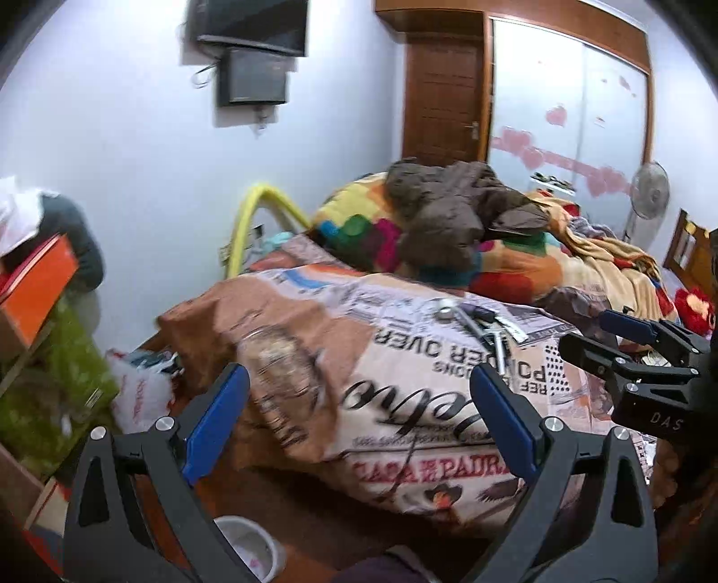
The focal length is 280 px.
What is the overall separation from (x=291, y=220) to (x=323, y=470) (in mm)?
1524

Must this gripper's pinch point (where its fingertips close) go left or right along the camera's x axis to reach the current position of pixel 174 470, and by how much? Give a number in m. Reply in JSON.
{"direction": "left", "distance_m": 0.048}

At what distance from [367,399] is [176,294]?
3.587 ft

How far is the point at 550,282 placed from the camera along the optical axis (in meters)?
0.592

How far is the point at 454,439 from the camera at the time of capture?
34.7 centimetres

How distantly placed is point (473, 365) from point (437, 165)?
282.5cm

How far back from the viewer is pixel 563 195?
1.441 m

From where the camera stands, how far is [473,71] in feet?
6.489

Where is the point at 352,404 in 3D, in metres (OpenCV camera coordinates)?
(-0.012, 0.175, 0.390)

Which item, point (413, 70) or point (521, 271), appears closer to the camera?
point (521, 271)

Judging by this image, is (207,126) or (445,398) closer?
(445,398)

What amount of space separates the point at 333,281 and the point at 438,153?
266.2 centimetres

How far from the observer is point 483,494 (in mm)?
291

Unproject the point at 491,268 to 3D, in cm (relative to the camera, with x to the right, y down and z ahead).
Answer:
(34.4, -5.3, 66.2)

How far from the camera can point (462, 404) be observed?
367 millimetres

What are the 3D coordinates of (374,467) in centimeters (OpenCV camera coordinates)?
(2.3, 26.5, 34.5)

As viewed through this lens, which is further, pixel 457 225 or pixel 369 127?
pixel 369 127

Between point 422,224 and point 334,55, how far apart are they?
174.0 centimetres

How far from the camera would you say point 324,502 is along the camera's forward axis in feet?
1.947

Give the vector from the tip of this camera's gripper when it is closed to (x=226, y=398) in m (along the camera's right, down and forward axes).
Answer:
(-0.050, 0.007, -0.041)

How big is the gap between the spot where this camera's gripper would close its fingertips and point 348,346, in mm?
348

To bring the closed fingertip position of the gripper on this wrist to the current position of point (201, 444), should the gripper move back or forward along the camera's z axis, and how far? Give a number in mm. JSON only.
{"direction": "back", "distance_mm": 65}

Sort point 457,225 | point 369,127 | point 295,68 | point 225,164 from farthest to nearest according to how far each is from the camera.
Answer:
point 369,127 → point 295,68 → point 225,164 → point 457,225

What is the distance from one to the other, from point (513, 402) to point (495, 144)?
2.374m

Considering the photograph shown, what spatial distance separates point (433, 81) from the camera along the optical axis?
88.33 inches

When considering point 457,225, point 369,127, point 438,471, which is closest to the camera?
point 438,471

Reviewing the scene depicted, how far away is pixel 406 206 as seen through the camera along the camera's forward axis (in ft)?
2.615
